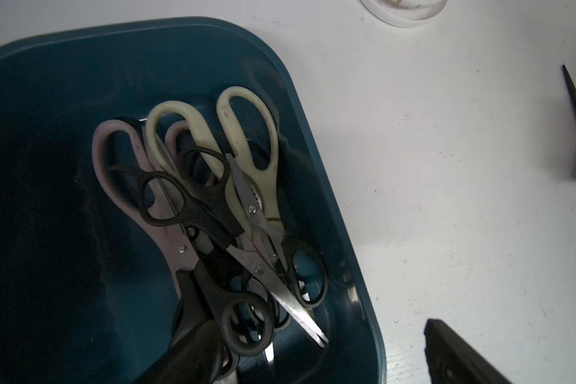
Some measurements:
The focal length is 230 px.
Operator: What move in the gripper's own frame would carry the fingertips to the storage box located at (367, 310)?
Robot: Right: 2.5 cm / down: 2.2 cm / forward: 2.6 cm.
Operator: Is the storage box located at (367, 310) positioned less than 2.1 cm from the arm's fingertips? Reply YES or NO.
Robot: NO.
